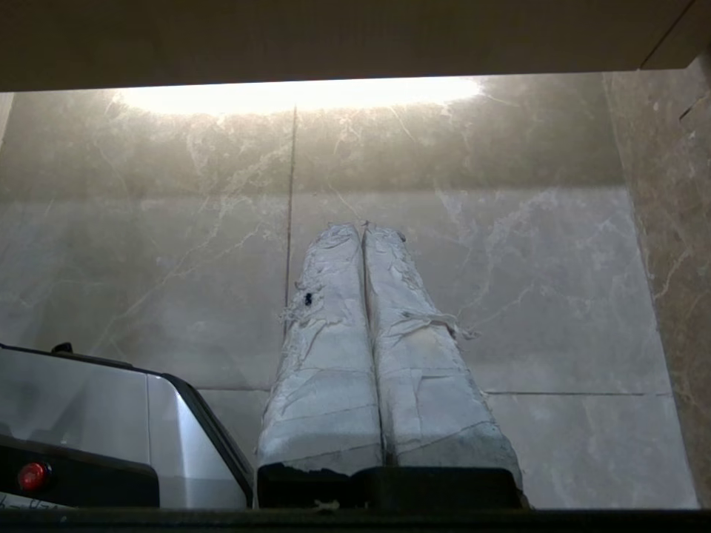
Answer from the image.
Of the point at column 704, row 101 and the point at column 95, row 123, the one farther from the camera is the point at column 95, row 123.
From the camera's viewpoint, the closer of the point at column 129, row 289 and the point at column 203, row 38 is the point at column 203, row 38.
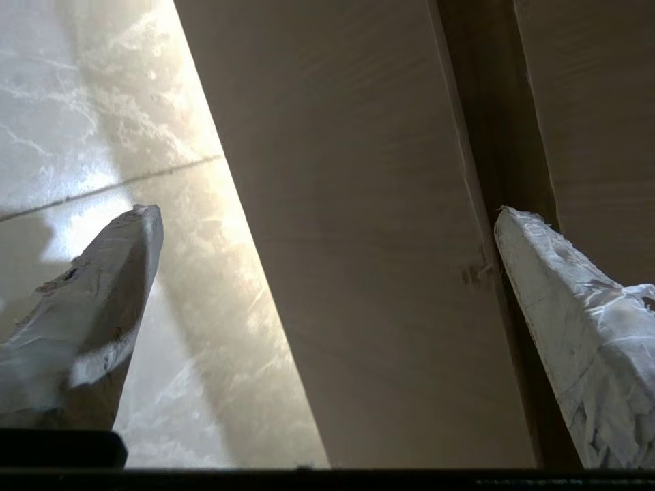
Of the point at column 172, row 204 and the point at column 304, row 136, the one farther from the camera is the point at column 172, row 204.
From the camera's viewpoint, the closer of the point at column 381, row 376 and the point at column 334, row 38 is the point at column 334, row 38.
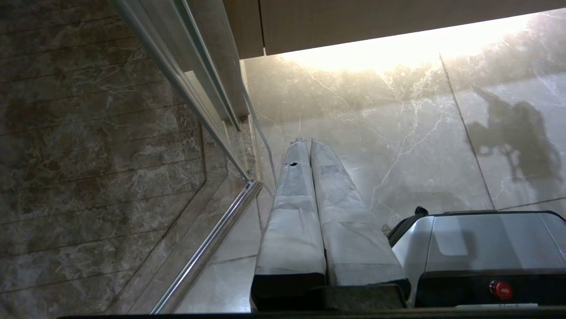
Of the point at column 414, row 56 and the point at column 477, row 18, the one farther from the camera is the point at column 414, row 56.
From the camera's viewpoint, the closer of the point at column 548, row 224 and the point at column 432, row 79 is the point at column 548, row 224.
